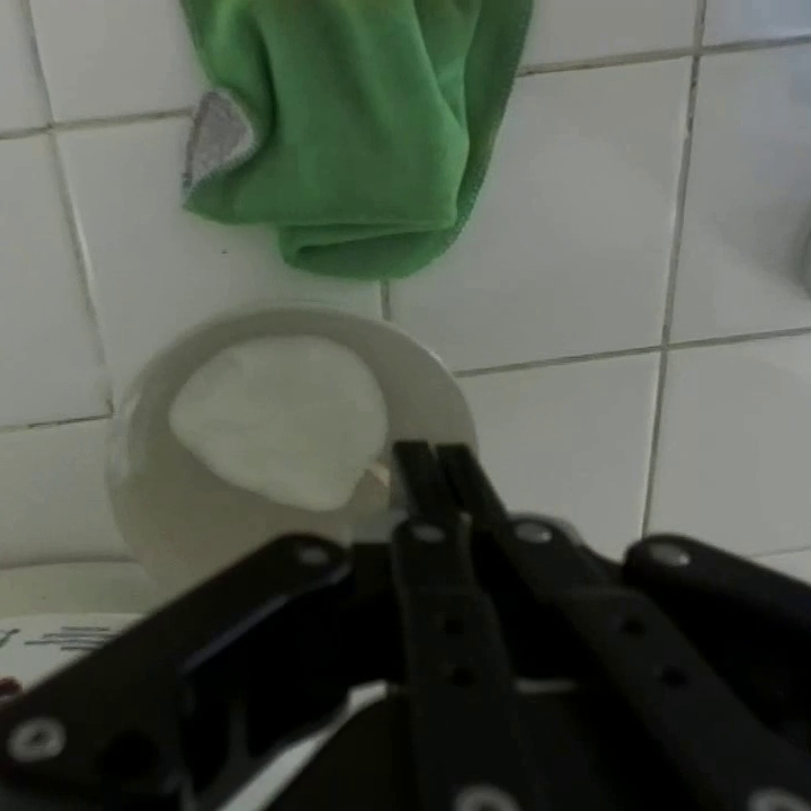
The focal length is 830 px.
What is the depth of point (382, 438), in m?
0.310
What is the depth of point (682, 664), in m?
0.091
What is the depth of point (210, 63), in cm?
26.8
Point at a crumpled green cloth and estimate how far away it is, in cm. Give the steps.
Pixel: (362, 145)
Endpoints: (190, 140), (495, 140)
Span in pixels = 495 - 190 = 305 px
Actual span ≈ 10.5 cm
Depth = focal length * actual span / span in pixels = 830 * 10.5 / 305 = 28.6 cm
